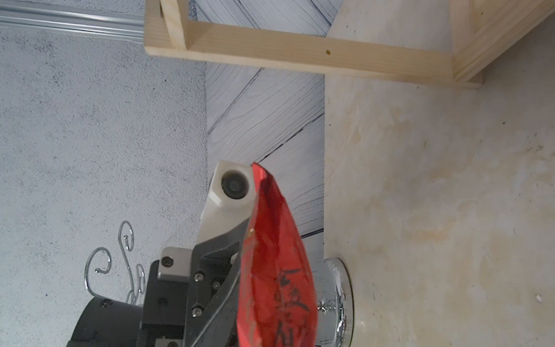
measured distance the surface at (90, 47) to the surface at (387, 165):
0.612 m.
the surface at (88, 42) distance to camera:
0.671 m.
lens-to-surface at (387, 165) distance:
0.361 m.
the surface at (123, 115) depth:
0.655 m.
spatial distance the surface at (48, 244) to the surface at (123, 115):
0.265 m.
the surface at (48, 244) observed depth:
0.584 m.
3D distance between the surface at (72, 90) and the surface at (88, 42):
0.094 m.
